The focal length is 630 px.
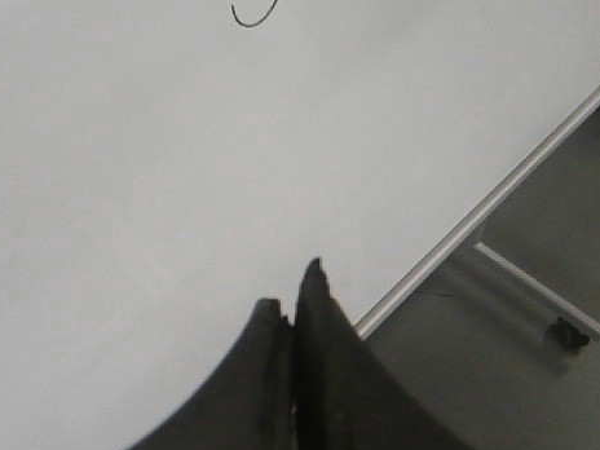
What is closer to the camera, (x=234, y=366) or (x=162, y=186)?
(x=234, y=366)

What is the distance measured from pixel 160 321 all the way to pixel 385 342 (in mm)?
925

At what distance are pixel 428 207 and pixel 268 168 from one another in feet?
0.56

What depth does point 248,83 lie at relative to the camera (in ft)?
1.38

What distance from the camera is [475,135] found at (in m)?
0.56

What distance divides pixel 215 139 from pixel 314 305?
31.4 centimetres

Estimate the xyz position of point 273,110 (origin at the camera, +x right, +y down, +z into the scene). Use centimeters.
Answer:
(-1.8, -7.9, 43.5)

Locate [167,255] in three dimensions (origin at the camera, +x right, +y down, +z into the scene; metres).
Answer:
(-0.085, 0.019, 0.409)

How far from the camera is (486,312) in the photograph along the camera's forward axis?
132.3 centimetres

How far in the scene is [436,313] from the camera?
4.333 ft

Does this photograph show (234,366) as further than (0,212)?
No

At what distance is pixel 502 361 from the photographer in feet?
4.14

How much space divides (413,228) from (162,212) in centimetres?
23.1

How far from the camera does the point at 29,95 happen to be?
341mm

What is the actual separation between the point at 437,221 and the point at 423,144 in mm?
73

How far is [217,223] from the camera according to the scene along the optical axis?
427 millimetres

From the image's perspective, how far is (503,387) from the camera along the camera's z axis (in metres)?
1.23

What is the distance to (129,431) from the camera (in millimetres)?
418

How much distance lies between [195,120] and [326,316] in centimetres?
31.2

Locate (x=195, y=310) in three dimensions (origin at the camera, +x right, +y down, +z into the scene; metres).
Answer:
(-0.070, 0.058, 0.430)

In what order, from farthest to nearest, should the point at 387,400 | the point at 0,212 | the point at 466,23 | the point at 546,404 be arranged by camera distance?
the point at 546,404 → the point at 466,23 → the point at 0,212 → the point at 387,400

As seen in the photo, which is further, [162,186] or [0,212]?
[162,186]

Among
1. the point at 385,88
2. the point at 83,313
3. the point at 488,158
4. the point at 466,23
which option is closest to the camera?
the point at 83,313
